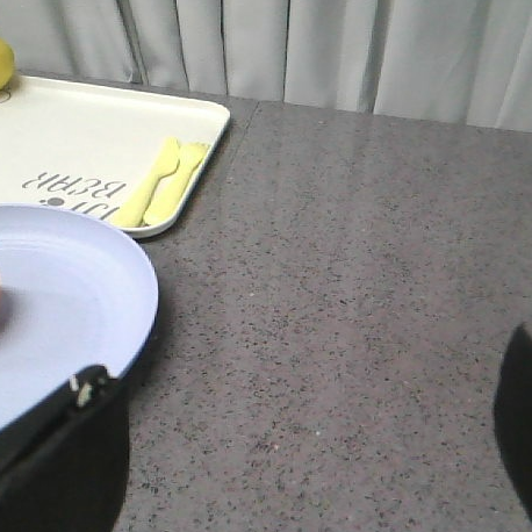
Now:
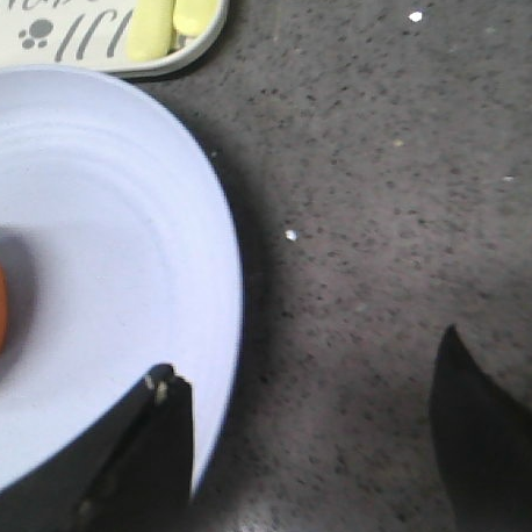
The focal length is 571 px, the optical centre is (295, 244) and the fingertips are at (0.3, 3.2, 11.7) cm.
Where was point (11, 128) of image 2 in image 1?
[19, 238]
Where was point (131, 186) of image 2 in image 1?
[91, 280]
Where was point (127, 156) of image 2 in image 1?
[95, 265]
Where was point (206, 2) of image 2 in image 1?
[164, 213]
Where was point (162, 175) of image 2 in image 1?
[115, 276]
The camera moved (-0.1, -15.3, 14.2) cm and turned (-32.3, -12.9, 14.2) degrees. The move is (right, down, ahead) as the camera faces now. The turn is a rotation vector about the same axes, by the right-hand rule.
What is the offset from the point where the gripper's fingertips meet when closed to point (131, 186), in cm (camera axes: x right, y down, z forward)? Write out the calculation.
In image 1: (91, 280)
Lens distortion: small
With the camera's turn undone = (91, 280) rotated by (32.3, 12.9, -14.2) degrees = (189, -19)
Parallax in y = -19 − 186 = -205 px
Pixels from centre = -19 − 244 = -263 px
Depth = (focal length × move down − pixels from centre × move ahead) ÷ parallax = (571 × (-15.3) − (-263) × 14.2) ÷ (-205) = (-8736.3 − (-3734.6)) ÷ (-205) = -5001.7 ÷ (-205) = 24.4 cm
Right of the camera = (x − centre x) × depth ÷ focal length = (131 − 295) × 24.4 ÷ 571 = -7.0 cm
Down from the camera = (y − centre y) × depth ÷ focal length = (186 − 244) × 24.4 ÷ 571 = -2.5 cm
Offset = (right, down, depth) − fingertips = (-7.0, -2.5, 24.4) − (0.3, 3.2, 11.7) = (-7.3, -5.7, 12.7) cm
If I closed now, would that point be between the fingertips? no
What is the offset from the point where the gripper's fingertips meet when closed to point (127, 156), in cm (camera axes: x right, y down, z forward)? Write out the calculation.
In image 1: (95, 265)
Lens distortion: small
With the camera's turn undone = (95, 265) rotated by (32.3, 12.9, -14.2) degrees = (186, -37)
Parallax in y = -37 − 156 = -193 px
Pixels from centre = -37 − 244 = -281 px
Depth = (focal length × move down − pixels from centre × move ahead) ÷ parallax = (571 × (-15.3) − (-281) × 14.2) ÷ (-193) = (-8736.3 − (-3990.2)) ÷ (-193) = -4746.1 ÷ (-193) = 24.6 cm
Right of the camera = (x − centre x) × depth ÷ focal length = (127 − 295) × 24.6 ÷ 571 = -7.2 cm
Down from the camera = (y − centre y) × depth ÷ focal length = (156 − 244) × 24.6 ÷ 571 = -3.8 cm
Offset = (right, down, depth) − fingertips = (-7.2, -3.8, 24.6) − (0.3, 3.2, 11.7) = (-7.5, -7.0, 12.9) cm
If I closed now, would that point be between the fingertips? no
